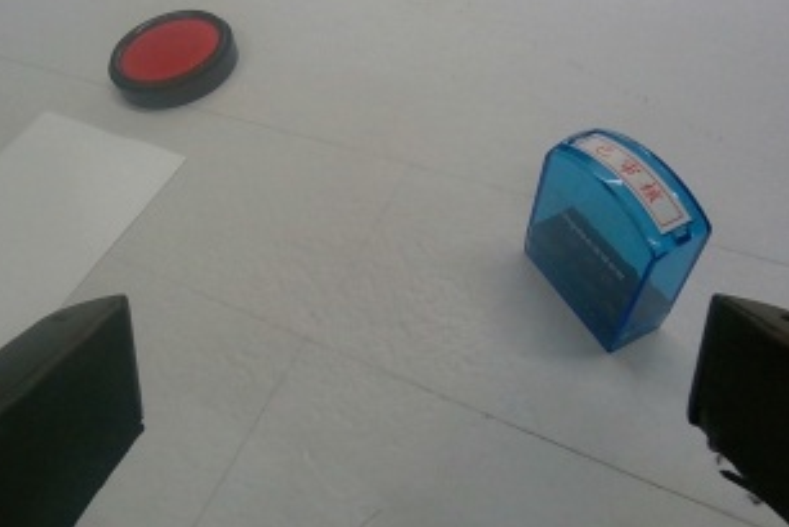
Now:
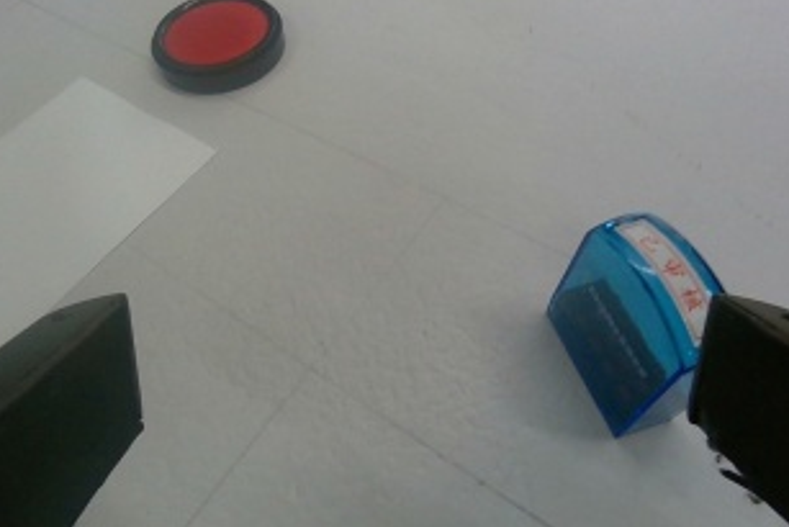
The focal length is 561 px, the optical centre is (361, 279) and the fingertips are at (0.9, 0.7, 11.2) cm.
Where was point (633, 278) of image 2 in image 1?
[596, 186]
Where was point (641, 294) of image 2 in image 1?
[605, 199]
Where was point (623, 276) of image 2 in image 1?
[586, 188]
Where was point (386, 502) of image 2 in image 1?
[398, 449]
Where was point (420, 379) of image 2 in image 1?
[413, 331]
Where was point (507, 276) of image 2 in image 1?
[482, 224]
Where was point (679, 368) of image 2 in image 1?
[650, 260]
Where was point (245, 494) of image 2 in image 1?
[259, 466]
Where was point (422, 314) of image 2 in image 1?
[406, 272]
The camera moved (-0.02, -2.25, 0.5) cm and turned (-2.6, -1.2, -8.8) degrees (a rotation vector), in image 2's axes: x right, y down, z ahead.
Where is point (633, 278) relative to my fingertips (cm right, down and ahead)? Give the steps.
Same point in image 1: (596, 186)
Lens distortion: small
Without the rotation = (596, 186) rotated by (2.6, 1.2, 8.8) degrees = (625, 197)
Disparity in y = 197 − 278 = -81 px
Pixels from centre = 197 − 279 = -82 px
Depth = (focal length × move down − pixels from centre × move ahead) ÷ disparity = (561 × (-2.25) − (-82) × 0.5) ÷ (-81) = (-1262.25 − (-41)) ÷ (-81) = -1221.25 ÷ (-81) = 15.1 cm
Right of the camera = (x − centre x) × depth ÷ focal length = (633 − 361) × 15.1 ÷ 561 = 7.3 cm
Down from the camera = (y − centre y) × depth ÷ focal length = (278 − 279) × 15.1 ÷ 561 = 0.0 cm
Offset = (right, down, depth) − fingertips = (7.3, 0.0, 15.1) − (0.9, 0.7, 11.2) = (6.4, -0.7, 3.9) cm
If I closed now, would that point be between the fingertips? no
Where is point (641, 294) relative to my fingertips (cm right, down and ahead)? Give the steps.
Same point in image 1: (605, 199)
Lens distortion: small
Without the rotation = (605, 199) rotated by (2.6, 1.2, 8.8) degrees = (632, 212)
Disparity in y = 212 − 294 = -82 px
Pixels from centre = 212 − 279 = -67 px
Depth = (focal length × move down − pixels from centre × move ahead) ÷ disparity = (561 × (-2.25) − (-67) × 0.5) ÷ (-82) = (-1262.25 − (-33.5)) ÷ (-82) = -1228.75 ÷ (-82) = 15.0 cm
Right of the camera = (x − centre x) × depth ÷ focal length = (641 − 361) × 15.0 ÷ 561 = 7.5 cm
Down from the camera = (y − centre y) × depth ÷ focal length = (294 − 279) × 15.0 ÷ 561 = 0.4 cm
Offset = (right, down, depth) − fingertips = (7.5, 0.4, 15.0) − (0.9, 0.7, 11.2) = (6.6, -0.3, 3.8) cm
If I closed now, would that point be between the fingertips? no
